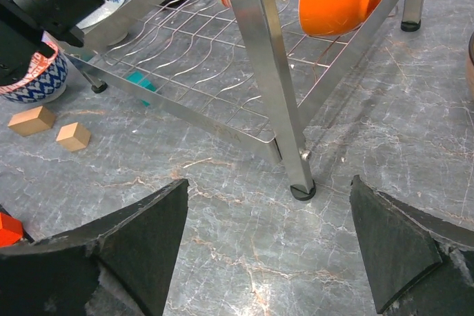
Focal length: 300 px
<question>Along the line the hand is pointing, how far ahead of the fingertips does the wooden cube at pixel (x=30, y=122) lie (m)? Roughly is fine.</question>
<answer>0.22</answer>
<question>Along the line the hand is pointing, how far ahead of the fingertips does the orange bowl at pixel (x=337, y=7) lie (m)? Roughly is fine.</question>
<answer>0.20</answer>
<question>Would lining up on the wooden cube at pixel (x=30, y=122) mean heading right? Reply YES or NO.</question>
<answer>NO</answer>
<question>I need to center on the orange bowl. Shift left or right?</question>
<answer>right</answer>
